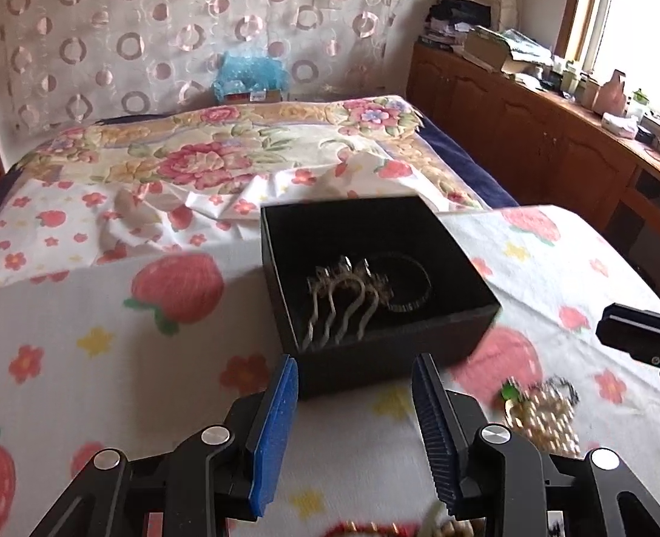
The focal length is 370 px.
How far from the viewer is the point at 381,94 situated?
2075 millimetres

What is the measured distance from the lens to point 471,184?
102.7 cm

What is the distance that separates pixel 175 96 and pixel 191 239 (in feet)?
4.654

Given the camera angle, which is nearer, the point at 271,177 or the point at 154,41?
the point at 271,177

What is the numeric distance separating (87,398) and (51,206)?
77.5cm

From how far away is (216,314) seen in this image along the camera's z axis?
0.258 metres

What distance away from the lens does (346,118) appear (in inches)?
50.19

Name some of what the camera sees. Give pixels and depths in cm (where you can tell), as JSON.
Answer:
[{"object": "green charm", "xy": [511, 390], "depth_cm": 22.2}, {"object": "strawberry-print sheet", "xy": [114, 344], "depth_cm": 22.8}, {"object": "thin bangle", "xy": [409, 283]}, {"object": "silver hair comb", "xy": [342, 299], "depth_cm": 26.7}, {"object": "black box", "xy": [378, 283], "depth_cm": 26.4}]

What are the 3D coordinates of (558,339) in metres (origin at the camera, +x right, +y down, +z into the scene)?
(0.188, 0.059, 0.264)

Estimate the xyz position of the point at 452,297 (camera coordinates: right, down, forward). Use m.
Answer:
(0.087, 0.021, 0.254)

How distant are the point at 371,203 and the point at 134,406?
0.221 metres

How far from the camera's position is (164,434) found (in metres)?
0.188

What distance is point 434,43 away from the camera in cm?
184.0

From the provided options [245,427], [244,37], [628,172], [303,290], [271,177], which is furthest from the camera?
[244,37]

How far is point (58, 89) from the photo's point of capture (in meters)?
1.394

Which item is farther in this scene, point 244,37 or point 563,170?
point 244,37

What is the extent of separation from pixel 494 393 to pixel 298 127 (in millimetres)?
1134

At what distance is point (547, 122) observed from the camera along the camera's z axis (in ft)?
4.101
